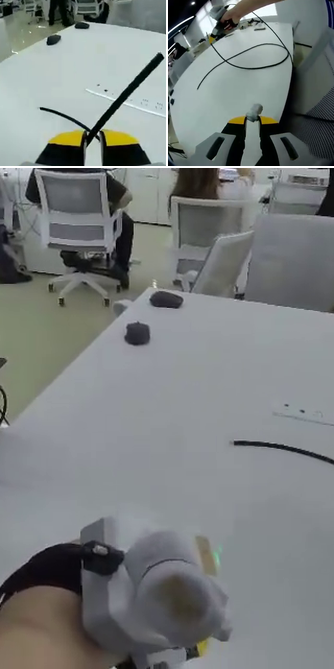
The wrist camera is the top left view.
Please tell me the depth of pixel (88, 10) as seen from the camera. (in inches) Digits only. 101.8
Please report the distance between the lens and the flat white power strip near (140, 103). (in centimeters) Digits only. 35.7
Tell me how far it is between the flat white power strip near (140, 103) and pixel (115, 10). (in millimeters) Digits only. 967
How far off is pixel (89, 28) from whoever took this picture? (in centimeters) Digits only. 87.5
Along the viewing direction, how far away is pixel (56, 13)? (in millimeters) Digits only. 3817
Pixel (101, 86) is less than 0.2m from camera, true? no
